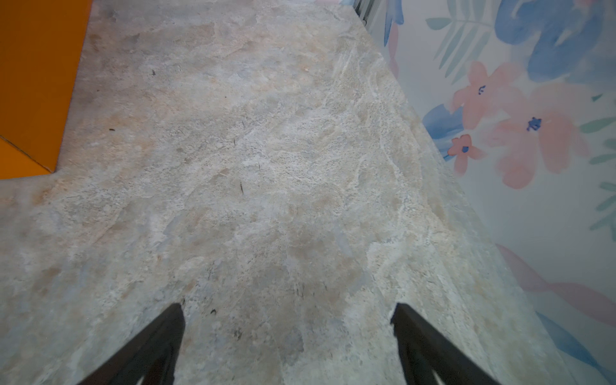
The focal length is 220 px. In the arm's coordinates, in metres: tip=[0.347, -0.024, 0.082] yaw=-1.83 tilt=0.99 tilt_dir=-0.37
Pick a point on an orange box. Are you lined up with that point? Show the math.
Orange box: pixel (43, 27)
Spot straight below the gripper: (279, 319)
Error right in the picture: about -0.211 m
Error up in the picture: about 0.194 m
Picture right, in the arm's axes = (cos(yaw), sin(yaw)) = (cos(-1.83), sin(-1.83)) = (-0.256, -0.967)
Picture up, in the arm's axes = (-sin(yaw), cos(yaw)) = (0.967, -0.256)
Move = error right * picture right + error up * picture up = -0.211 * (-0.256, -0.967) + 0.194 * (0.967, -0.256) = (0.242, 0.154) m
Target = tip + move = (0.347, -0.024) + (0.242, 0.154) = (0.589, 0.130) m
Length of the move = sqrt(0.242^2 + 0.154^2) = 0.287 m
Lined up (within 0.02 m)? 0.287 >= 0.02, so no
